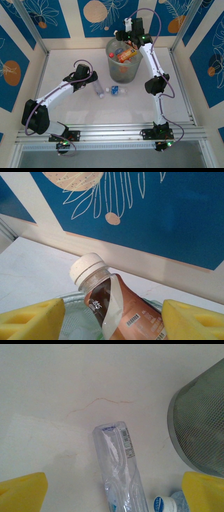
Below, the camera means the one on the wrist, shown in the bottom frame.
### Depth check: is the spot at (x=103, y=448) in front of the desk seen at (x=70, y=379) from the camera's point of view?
Yep.

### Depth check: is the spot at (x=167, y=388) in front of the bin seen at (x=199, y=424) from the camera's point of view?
Nope.

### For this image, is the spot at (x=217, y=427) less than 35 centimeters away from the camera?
Yep.

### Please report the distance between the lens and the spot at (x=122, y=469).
Roughly 18.7 centimeters.

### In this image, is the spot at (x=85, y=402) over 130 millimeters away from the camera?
Yep.

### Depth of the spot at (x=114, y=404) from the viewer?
Its depth is about 25.7 centimeters.

